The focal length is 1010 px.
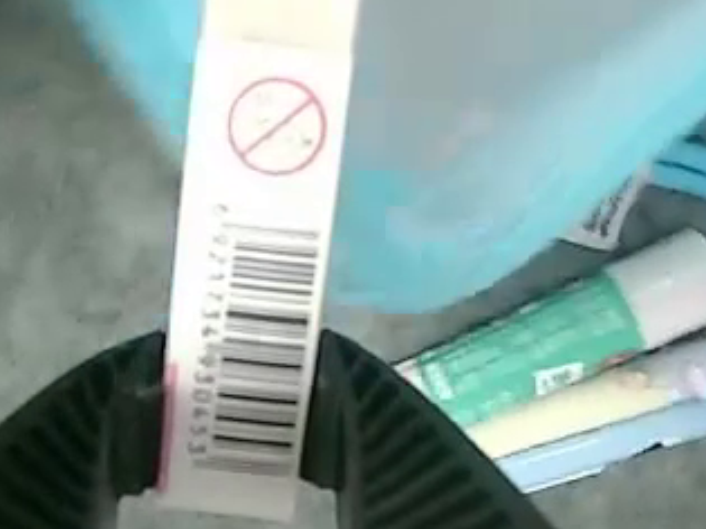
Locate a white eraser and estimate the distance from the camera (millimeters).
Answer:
[252,274], 116 millimeters

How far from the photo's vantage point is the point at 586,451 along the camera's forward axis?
25.3cm

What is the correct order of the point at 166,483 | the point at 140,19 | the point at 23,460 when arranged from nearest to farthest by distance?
the point at 23,460 < the point at 166,483 < the point at 140,19

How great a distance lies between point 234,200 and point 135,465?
3.2 cm

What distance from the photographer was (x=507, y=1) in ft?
0.703

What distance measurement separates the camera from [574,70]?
0.221 meters

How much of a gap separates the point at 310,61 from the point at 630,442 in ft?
0.573

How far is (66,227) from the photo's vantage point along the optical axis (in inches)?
8.95

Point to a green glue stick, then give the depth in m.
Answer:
(570,335), 0.229 m

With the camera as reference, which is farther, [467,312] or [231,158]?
[467,312]

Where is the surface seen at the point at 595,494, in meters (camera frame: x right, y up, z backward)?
(0.061, -0.058, -0.263)

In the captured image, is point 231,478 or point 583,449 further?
point 583,449

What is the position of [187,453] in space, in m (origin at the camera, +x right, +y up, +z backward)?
(-0.020, -0.023, -0.121)

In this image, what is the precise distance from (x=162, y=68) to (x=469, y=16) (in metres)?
0.066

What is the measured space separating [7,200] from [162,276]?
39mm

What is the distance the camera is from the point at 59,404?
11.0 cm

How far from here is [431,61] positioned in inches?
8.52

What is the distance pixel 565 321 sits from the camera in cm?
23.0

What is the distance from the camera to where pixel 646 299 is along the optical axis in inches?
9.02
